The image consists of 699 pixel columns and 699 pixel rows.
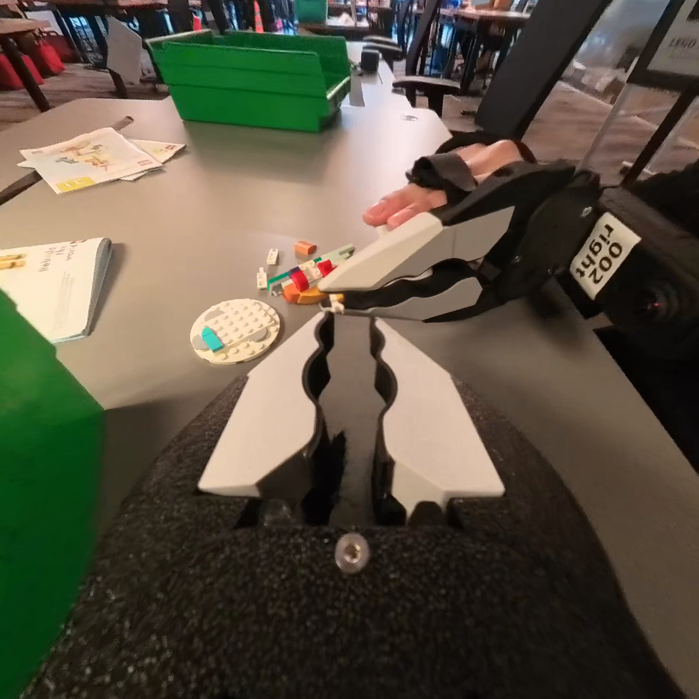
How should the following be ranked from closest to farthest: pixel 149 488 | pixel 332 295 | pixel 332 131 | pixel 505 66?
pixel 149 488, pixel 332 295, pixel 332 131, pixel 505 66

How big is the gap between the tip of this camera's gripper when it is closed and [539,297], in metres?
0.20

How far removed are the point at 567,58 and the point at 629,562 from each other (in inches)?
38.27

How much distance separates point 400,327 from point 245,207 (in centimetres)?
24.7

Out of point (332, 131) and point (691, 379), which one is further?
point (332, 131)

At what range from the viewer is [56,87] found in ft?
11.86

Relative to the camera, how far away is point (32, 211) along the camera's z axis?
1.055ft

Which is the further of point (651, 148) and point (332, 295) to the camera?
point (651, 148)

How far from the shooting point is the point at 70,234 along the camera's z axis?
0.30 m

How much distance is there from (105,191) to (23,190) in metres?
0.10

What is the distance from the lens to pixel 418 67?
428.0cm

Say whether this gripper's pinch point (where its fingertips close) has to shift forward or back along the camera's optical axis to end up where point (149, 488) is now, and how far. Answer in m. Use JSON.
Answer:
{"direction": "back", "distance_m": 0.089}

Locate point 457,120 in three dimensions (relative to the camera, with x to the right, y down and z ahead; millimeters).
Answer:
(1247, -2642, 3387)

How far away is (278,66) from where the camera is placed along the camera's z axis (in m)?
0.45

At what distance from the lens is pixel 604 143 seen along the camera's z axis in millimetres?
2972

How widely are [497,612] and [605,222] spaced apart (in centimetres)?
20.0

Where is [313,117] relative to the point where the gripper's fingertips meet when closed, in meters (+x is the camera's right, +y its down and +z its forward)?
(-0.062, -0.379, 0.345)

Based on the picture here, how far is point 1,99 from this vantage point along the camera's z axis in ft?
10.73

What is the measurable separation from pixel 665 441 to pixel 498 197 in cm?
17.8

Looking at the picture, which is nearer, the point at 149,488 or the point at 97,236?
the point at 149,488

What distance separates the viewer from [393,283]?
166 mm

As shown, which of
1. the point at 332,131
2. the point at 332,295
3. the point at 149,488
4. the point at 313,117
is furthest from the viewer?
the point at 332,131

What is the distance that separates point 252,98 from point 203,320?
48.6 centimetres

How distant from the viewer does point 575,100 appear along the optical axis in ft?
13.57

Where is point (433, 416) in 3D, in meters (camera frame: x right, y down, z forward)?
(0.023, 0.019, 0.081)

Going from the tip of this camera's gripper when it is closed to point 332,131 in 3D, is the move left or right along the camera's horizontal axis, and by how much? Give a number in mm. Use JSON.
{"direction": "left", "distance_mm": 30}

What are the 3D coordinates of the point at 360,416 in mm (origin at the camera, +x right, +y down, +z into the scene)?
(7, 41, 180)
